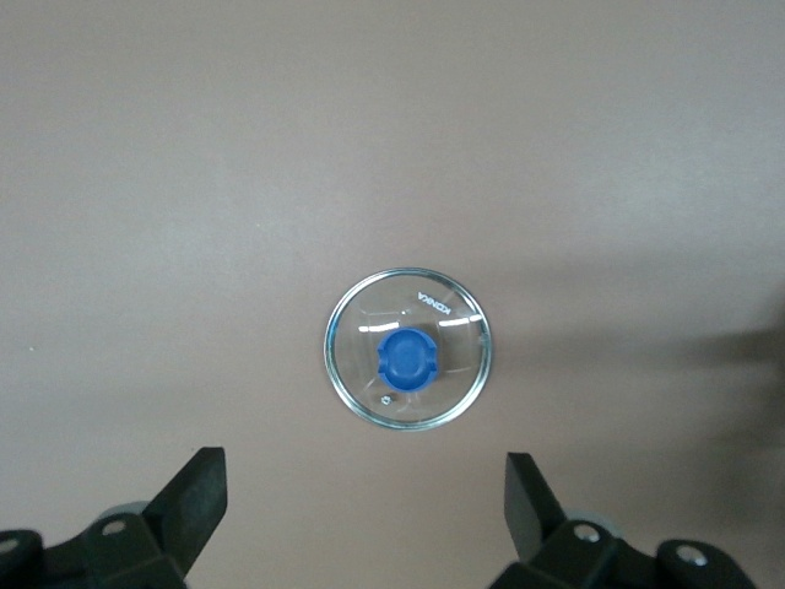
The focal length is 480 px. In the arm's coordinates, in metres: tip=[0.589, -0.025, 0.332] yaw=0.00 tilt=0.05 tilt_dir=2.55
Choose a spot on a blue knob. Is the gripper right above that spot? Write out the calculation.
Blue knob: pixel (407, 350)
Spot straight below the gripper: (397, 347)
Error right in the image: about 0.009 m
Error up in the image: about -0.003 m
Image right, in the arm's axes = (cos(yaw), sin(yaw)) = (cos(0.00), sin(0.00)) = (1.000, 0.000)
Image up, in the arm's axes = (-sin(yaw), cos(yaw)) = (0.000, 1.000)
Move = error right * image right + error up * image up = 0.009 * (1.000, 0.000) + (-0.003) * (0.000, 1.000) = (0.009, -0.003) m
New position = tip + move = (0.589, -0.025) + (0.009, -0.003) = (0.598, -0.028) m
Distance to move = sqrt(0.009^2 + (-0.003)^2) = 0.009 m
Lined up (within 0.02 m)? 0.009 < 0.02, so yes
